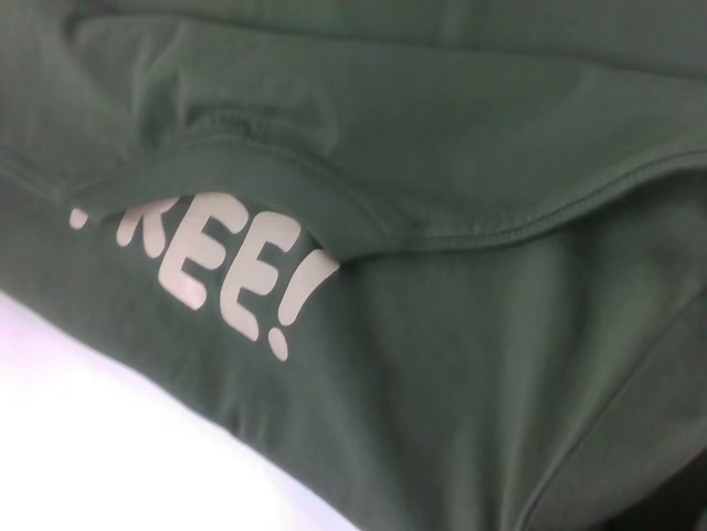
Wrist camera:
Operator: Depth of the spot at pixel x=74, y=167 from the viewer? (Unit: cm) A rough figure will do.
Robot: about 35 cm
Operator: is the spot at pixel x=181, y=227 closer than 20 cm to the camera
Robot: no
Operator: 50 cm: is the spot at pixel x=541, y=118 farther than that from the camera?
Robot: no
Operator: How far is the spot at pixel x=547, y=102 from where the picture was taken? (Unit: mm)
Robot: about 251 mm
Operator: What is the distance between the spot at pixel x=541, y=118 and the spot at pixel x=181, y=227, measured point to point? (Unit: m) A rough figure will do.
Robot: about 0.17 m
